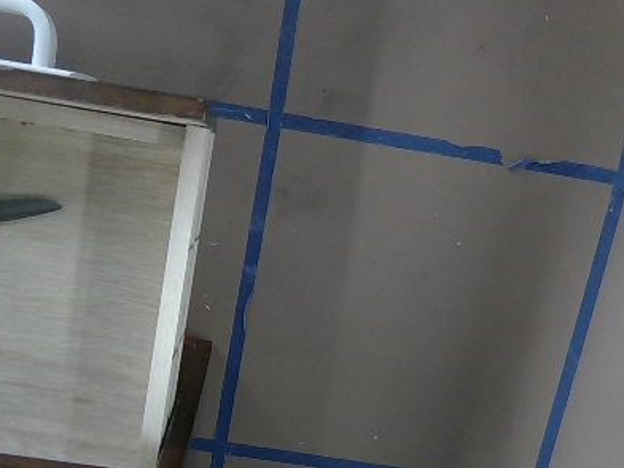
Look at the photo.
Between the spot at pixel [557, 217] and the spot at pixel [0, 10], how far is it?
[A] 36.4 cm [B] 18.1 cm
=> [A] 36.4 cm
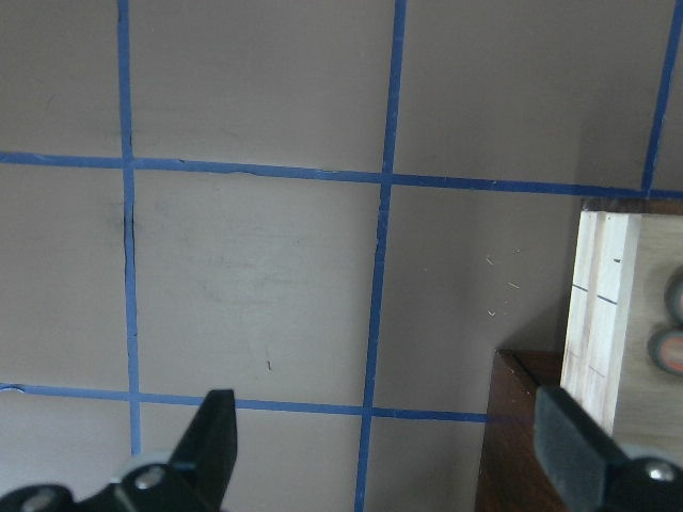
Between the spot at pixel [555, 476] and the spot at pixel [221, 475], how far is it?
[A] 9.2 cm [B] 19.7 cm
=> [A] 9.2 cm
